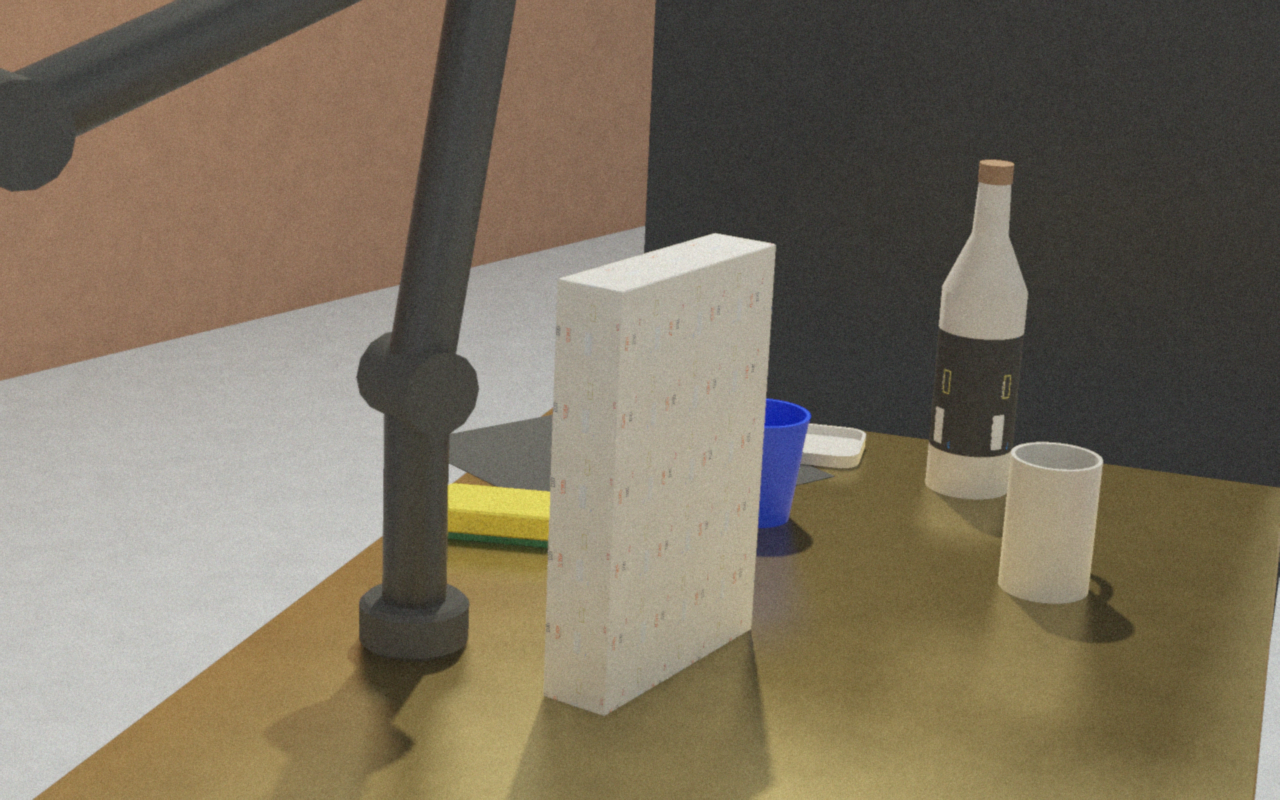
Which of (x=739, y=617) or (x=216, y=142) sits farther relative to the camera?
(x=216, y=142)

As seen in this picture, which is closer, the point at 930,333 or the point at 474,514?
the point at 474,514

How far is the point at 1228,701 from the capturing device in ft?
4.914

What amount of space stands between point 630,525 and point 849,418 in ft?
3.230

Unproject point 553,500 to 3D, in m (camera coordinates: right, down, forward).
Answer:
(-0.058, 0.068, 1.411)

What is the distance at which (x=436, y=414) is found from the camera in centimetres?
145.5

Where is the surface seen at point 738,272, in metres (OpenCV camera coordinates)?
(0.069, -0.089, 1.463)

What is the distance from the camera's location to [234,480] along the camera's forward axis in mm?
3940

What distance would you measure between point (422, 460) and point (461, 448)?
1.636 feet

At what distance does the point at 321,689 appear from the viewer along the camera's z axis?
145.0 centimetres

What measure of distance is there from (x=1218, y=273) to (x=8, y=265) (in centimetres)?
297.9

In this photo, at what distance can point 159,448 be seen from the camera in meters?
4.101

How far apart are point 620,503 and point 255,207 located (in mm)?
3750

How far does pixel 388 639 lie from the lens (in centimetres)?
149.5

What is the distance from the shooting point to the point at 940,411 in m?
1.895

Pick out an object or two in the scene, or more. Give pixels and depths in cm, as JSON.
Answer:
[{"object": "box", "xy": [655, 465], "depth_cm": 141.9}, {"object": "mug", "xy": [1050, 522], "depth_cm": 164.5}]

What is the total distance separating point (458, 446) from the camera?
1976mm

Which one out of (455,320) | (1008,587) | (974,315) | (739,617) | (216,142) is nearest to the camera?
(455,320)
